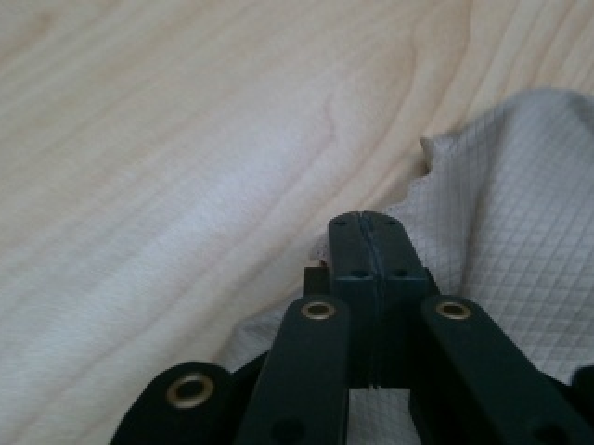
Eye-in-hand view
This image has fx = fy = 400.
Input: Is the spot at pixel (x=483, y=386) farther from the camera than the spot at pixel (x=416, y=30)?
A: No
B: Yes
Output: A
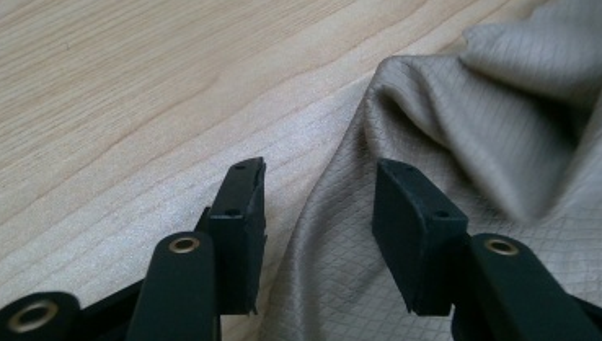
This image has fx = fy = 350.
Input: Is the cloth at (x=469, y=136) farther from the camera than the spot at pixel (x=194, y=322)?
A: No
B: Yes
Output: B
